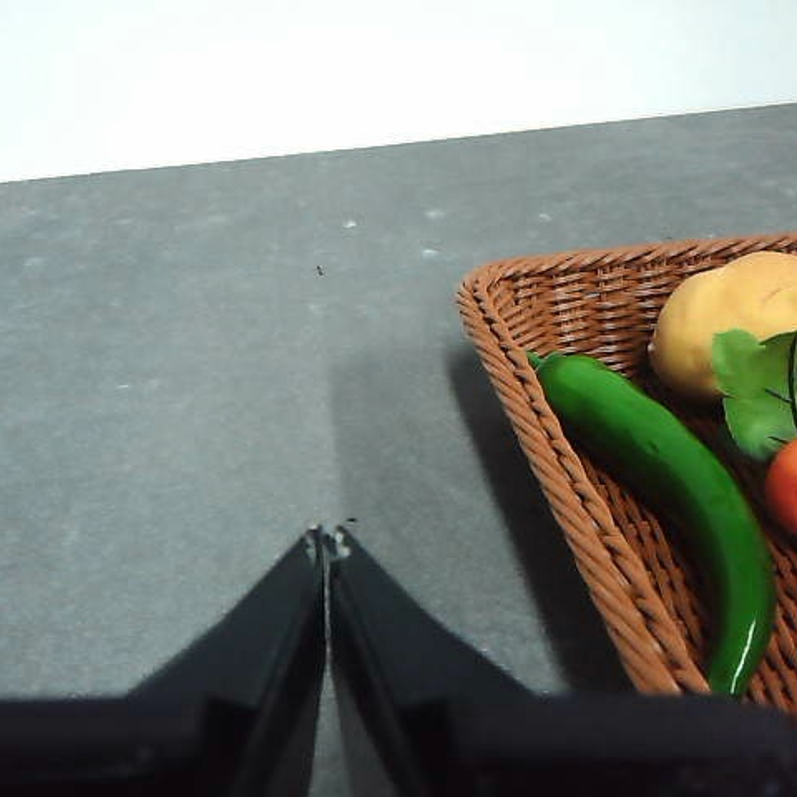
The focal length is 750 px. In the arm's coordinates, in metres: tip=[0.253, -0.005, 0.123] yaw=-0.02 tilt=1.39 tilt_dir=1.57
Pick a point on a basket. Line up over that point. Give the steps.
Basket: pixel (563, 500)
Going straight down, the gripper lands: below the image
Gap right in the image ~ 0.066 m
Gap up in the image ~ 0.076 m
Image right, in the arm's axes = (cos(yaw), sin(yaw)) = (cos(-0.02), sin(-0.02)) = (1.000, -0.020)
Image up, in the arm's axes = (-sin(yaw), cos(yaw)) = (0.020, 1.000)
Move = gap right * image right + gap up * image up = 0.066 * (1.000, -0.020) + 0.076 * (0.020, 1.000) = (0.068, 0.075) m
New position = tip + move = (0.253, -0.005) + (0.068, 0.075) = (0.321, 0.070) m
Length of the move = sqrt(0.068**2 + 0.075**2) = 0.101 m
Lined up to begin with (within 0.02 m)? 0.101 >= 0.02, so no
